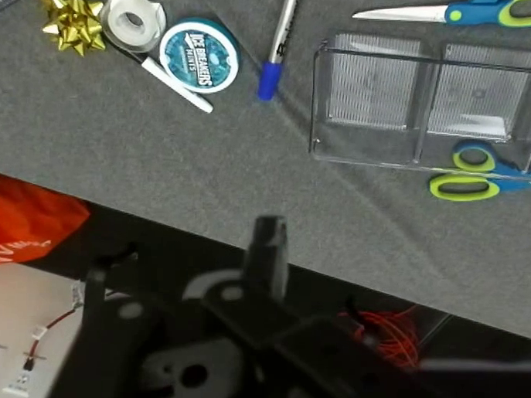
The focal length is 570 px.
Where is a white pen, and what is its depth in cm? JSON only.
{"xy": [177, 85], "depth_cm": 60.0}
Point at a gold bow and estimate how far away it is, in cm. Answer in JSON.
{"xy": [73, 18], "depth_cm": 54.8}
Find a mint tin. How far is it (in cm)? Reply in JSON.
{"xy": [199, 55], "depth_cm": 56.6}
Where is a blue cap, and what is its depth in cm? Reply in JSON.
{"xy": [270, 81], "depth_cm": 57.5}
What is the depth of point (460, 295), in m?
0.808
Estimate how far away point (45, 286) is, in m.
1.848
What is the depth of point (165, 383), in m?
0.109
